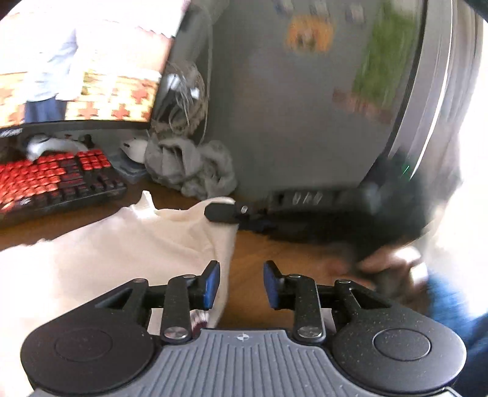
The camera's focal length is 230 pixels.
(1) In the frame, is the red keyboard located at (x=52, y=177) to the right or to the left of the grey crumpled cloth located at (x=192, y=168)?
Solution: left
(2) relative to the camera, is the red keyboard located at (x=52, y=177) farther or closer than the big grey box located at (x=305, y=101)?
Solution: closer
(3) To drag the big grey box located at (x=305, y=101) across to the grey crumpled cloth located at (x=192, y=168), does it go up or down in the image?
Solution: down
(4) In the photo, does the big grey box located at (x=305, y=101) lie right or left of the grey crumpled cloth located at (x=192, y=168)?
Solution: right
